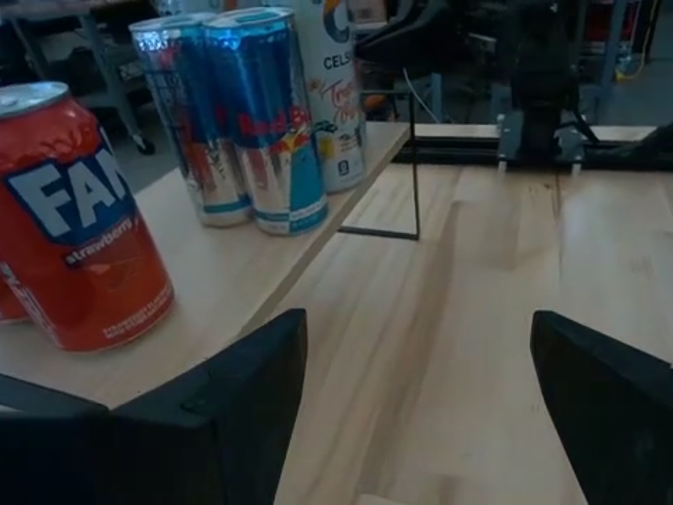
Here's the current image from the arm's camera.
the blue can at <251, 34> left-right relation to gripper = left
TCP advance needed to reach the blue can at <251, 34> = 17cm
EE-frame vertical error the blue can at <251, 34> = up 8cm
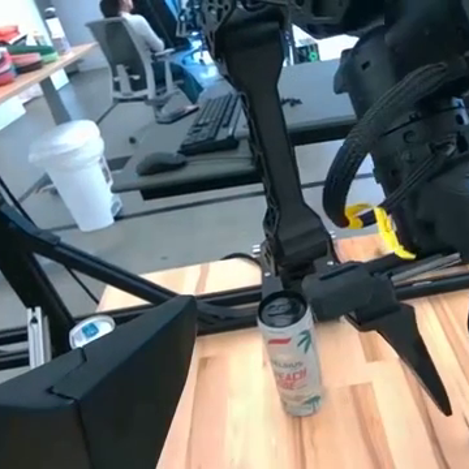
the can at <284, 313> left-right relation to gripper = left
TCP advance needed to reach the can at <284, 313> = 28cm
EE-frame vertical error the can at <284, 313> = down 17cm
